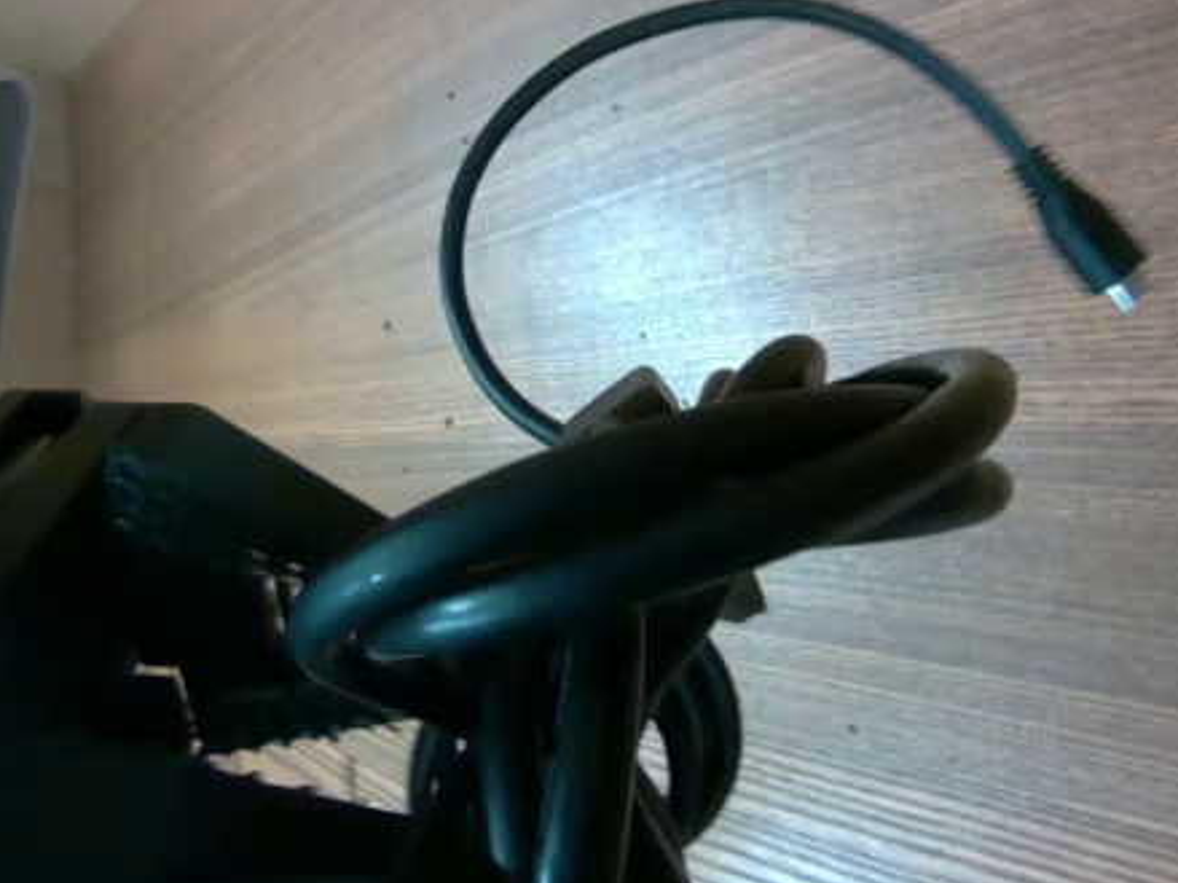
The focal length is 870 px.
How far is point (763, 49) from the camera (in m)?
0.34
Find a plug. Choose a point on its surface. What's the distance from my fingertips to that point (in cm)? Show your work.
Where the fingertips would meet: pixel (542, 795), depth ~ 9.5 cm
Plug: pixel (1093, 240), depth ~ 26.0 cm
Forward = object depth - fingertip depth = 26.0 - 9.5 = 16.5 cm
Right of the fingertips ~ 16.6 cm
Down from the fingertips ~ -10.6 cm
Straight-line distance = sqrt(forward**2 + right**2 + down**2) = sqrt(16.5**2 + 16.6**2 + (-10.6)**2) = 25.7 cm
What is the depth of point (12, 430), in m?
0.14
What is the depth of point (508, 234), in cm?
43.9
